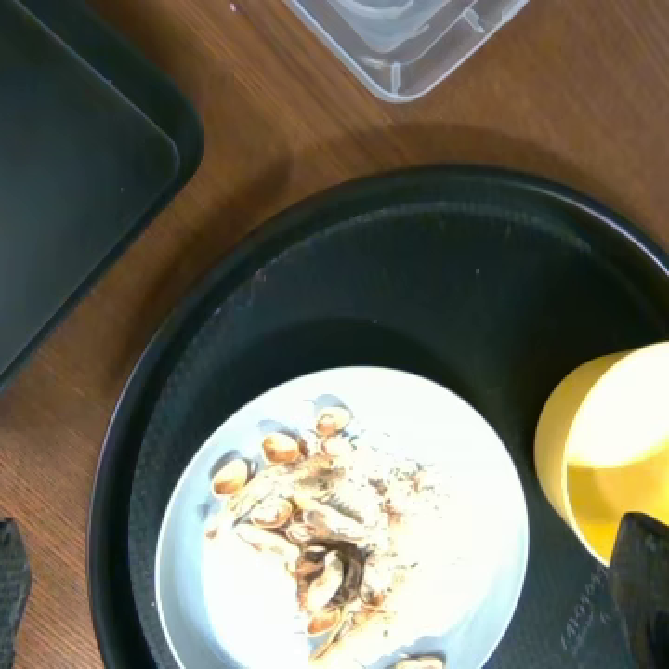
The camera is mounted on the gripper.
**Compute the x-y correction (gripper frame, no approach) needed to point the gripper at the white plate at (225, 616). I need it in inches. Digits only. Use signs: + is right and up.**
(-1.9, -7.2)

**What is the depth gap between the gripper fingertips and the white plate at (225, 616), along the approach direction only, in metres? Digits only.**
0.134

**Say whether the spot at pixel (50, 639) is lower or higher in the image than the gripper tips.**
lower

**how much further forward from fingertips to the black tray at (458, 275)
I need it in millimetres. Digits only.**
228

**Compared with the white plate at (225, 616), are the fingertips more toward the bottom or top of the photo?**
top

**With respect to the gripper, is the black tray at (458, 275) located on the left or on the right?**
right

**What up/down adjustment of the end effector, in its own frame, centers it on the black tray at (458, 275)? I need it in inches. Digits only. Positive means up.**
-1.6

